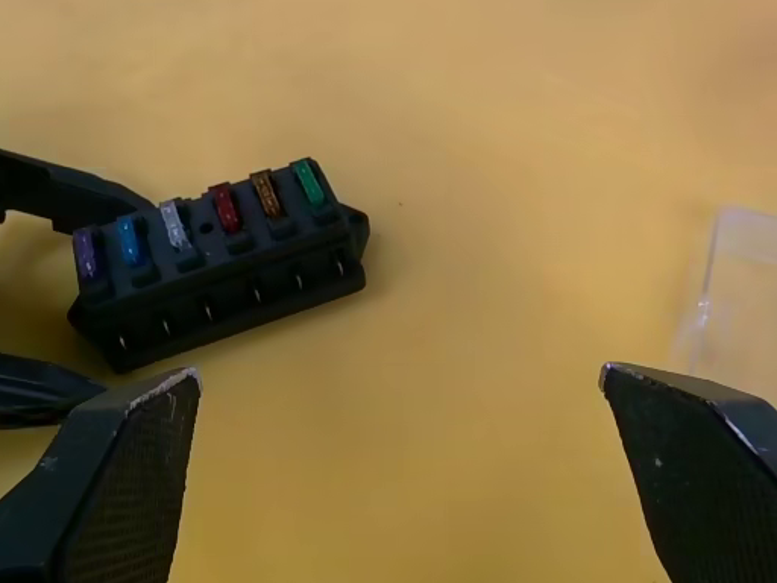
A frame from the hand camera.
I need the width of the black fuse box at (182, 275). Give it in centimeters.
4.9

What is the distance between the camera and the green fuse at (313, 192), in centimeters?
20.4

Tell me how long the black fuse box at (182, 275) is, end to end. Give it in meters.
0.106

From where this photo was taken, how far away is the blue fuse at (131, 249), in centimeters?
19.9

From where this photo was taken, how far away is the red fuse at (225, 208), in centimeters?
20.4

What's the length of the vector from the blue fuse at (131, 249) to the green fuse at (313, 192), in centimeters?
6.4

